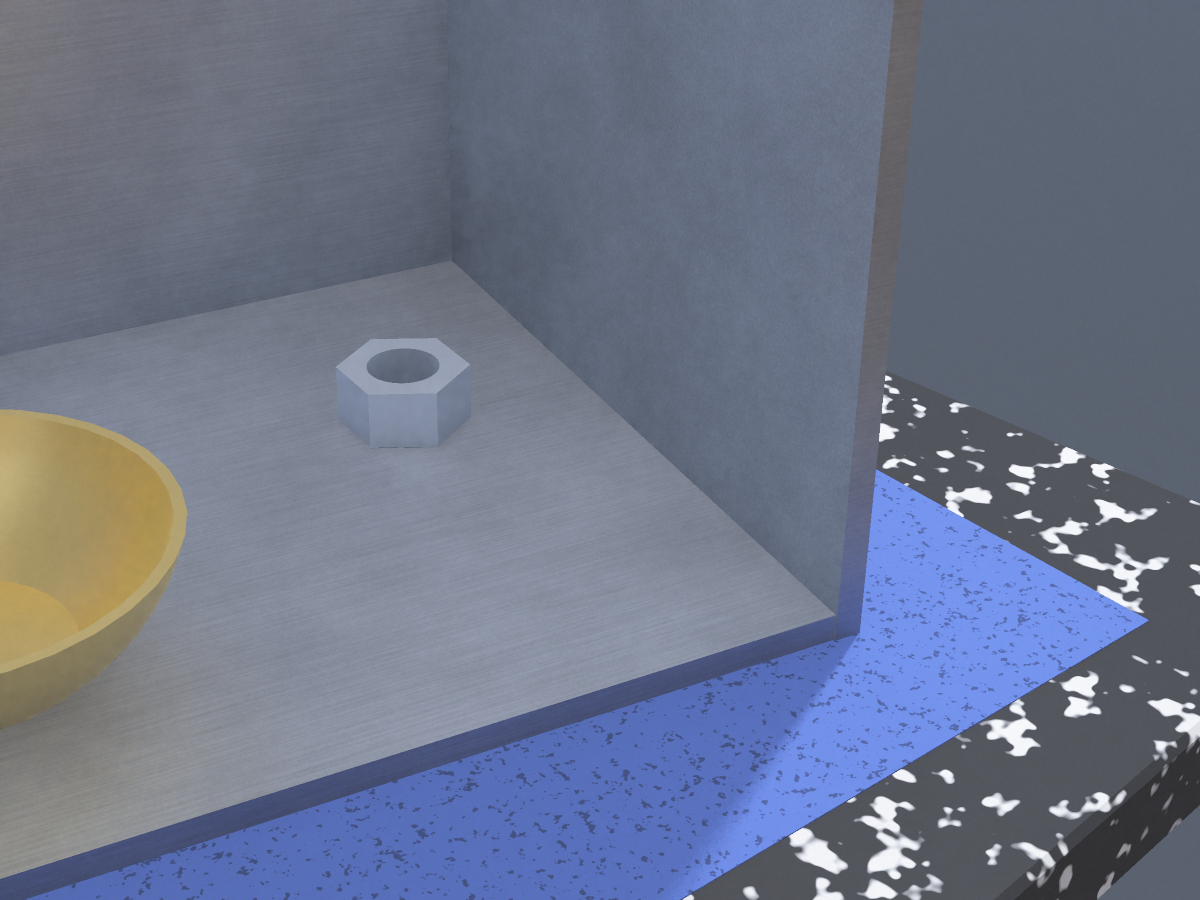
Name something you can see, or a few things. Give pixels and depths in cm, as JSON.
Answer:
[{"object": "nut", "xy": [403, 392], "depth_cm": 56.2}]

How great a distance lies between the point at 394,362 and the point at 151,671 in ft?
0.45

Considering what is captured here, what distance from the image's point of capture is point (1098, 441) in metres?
2.44

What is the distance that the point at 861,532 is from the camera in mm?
495

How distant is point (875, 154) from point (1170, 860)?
1499mm

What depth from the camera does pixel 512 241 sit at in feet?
2.05

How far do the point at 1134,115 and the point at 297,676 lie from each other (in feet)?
10.00

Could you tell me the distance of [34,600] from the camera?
0.50 meters

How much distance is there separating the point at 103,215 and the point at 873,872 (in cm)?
30.6

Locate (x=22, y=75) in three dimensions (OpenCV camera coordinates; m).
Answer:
(-0.160, -0.104, 0.575)

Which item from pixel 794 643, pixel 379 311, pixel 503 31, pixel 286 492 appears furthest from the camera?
pixel 379 311

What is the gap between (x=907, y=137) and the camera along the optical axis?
0.45 meters

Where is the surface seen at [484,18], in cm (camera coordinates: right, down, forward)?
(-3.4, -12.6, 60.6)

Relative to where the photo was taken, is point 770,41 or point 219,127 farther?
point 219,127

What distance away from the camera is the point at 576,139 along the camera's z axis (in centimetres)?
57.1

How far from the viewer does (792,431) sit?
0.50m

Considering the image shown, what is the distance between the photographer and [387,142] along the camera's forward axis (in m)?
0.64

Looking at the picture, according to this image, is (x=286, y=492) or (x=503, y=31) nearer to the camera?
(x=286, y=492)
